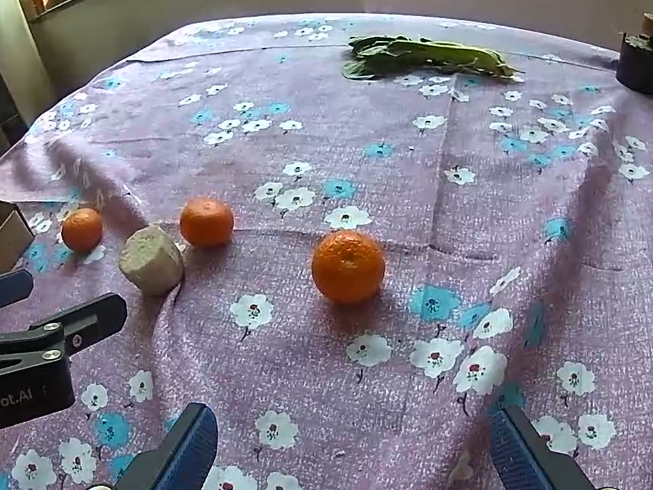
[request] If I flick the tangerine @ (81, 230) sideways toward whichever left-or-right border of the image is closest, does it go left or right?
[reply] left
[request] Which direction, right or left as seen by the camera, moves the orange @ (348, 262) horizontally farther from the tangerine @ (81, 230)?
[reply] right
